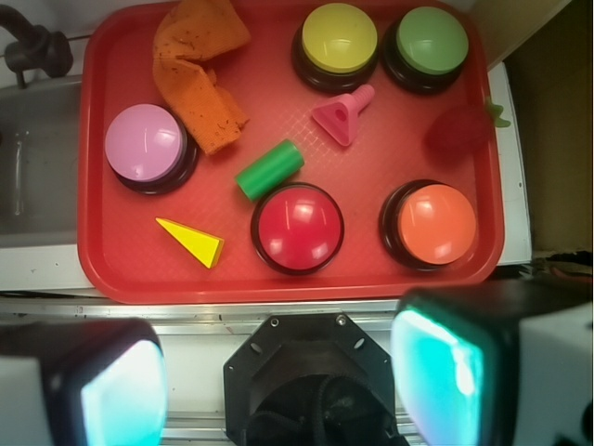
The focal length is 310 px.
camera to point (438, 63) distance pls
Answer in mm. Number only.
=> 277
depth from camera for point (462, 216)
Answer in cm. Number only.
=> 26.0
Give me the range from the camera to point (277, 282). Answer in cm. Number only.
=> 28.7
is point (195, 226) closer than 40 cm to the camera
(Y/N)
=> Y
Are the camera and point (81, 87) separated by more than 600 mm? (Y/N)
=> N
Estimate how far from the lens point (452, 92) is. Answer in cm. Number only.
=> 30.6
